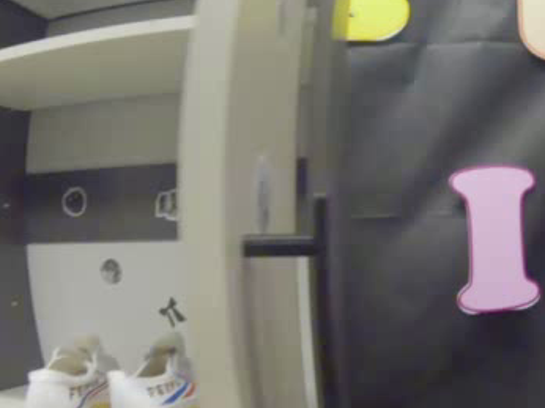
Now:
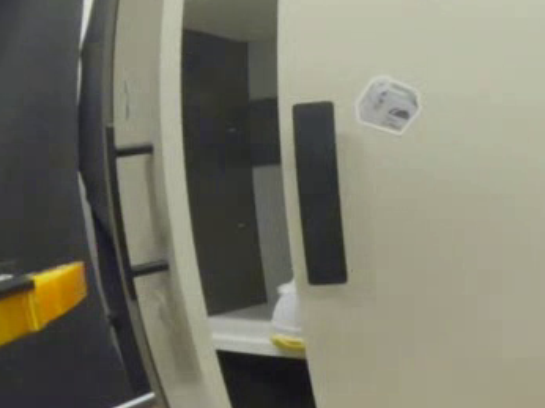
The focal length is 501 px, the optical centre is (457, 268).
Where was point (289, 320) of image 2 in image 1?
[39, 406]
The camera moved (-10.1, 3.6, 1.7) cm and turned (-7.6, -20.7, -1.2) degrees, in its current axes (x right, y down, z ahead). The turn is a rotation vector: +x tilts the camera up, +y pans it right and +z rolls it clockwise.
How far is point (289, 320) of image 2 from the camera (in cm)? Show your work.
Match in image 1: (39, 406)
Lens distortion: too large to triangulate
Estimated depth ≈ 47.9 cm
